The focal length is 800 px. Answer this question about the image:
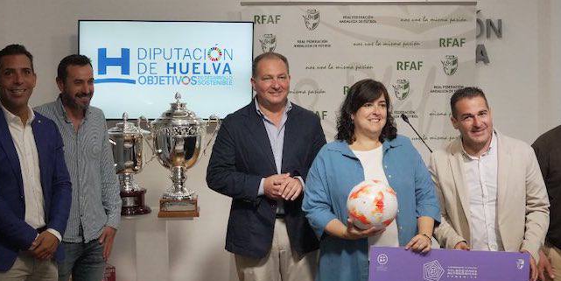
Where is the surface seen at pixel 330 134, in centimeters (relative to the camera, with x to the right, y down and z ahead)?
(31, -4, 495)

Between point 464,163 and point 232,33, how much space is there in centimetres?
227

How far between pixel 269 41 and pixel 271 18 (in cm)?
14

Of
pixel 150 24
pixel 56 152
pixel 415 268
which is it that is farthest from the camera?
pixel 150 24

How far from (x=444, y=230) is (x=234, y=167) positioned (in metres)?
0.91

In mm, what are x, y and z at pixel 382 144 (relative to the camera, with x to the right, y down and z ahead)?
(365, 12, 2851)

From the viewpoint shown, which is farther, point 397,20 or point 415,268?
point 397,20

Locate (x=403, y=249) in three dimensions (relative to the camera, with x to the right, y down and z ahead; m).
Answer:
(0.39, 0.34, 2.52)

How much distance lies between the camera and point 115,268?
4951mm

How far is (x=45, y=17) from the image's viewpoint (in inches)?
191

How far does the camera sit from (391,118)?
2878 mm

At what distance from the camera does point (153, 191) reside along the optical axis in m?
4.93

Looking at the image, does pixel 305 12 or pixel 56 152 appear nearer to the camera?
pixel 56 152

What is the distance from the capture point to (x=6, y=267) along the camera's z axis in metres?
2.99

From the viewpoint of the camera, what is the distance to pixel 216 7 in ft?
16.1

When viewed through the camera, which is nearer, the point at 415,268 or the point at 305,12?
the point at 415,268

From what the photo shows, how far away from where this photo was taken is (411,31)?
4.96 meters

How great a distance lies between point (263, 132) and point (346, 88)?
71.0 inches

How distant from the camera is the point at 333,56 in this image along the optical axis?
4.94 m

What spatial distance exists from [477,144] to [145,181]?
2613mm

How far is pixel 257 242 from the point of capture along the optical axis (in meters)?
3.17

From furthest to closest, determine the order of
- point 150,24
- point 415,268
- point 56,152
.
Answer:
point 150,24
point 56,152
point 415,268

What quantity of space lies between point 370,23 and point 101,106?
1.71 meters
